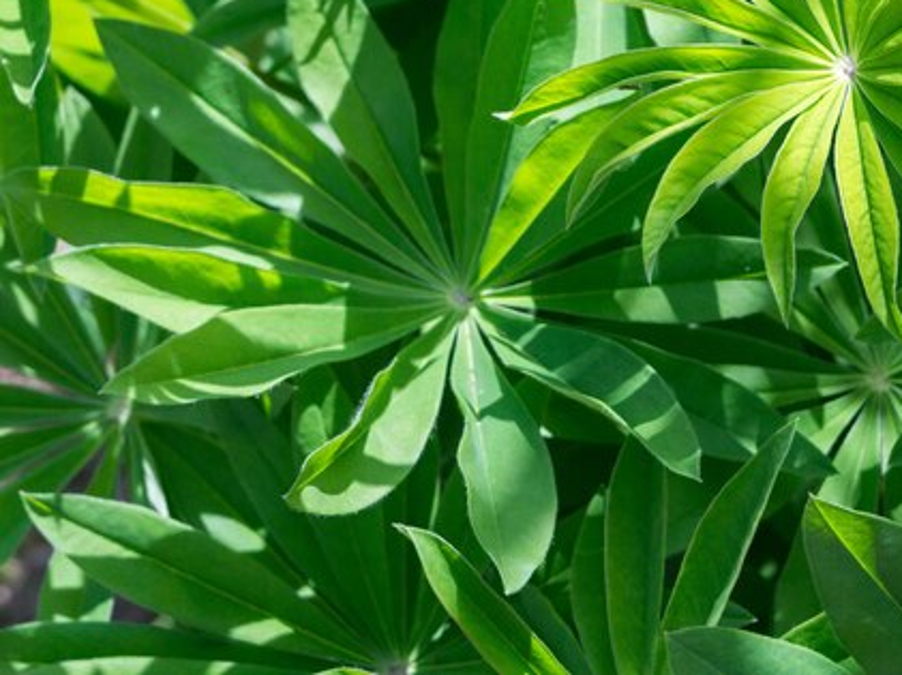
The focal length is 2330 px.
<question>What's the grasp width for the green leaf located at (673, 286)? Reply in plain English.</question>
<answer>Maybe 0.017 meters.</answer>
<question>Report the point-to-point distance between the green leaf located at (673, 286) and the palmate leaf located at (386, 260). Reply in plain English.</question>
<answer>Looks like 0.076 meters.</answer>
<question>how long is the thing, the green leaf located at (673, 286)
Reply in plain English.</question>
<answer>Looks like 0.081 meters.</answer>
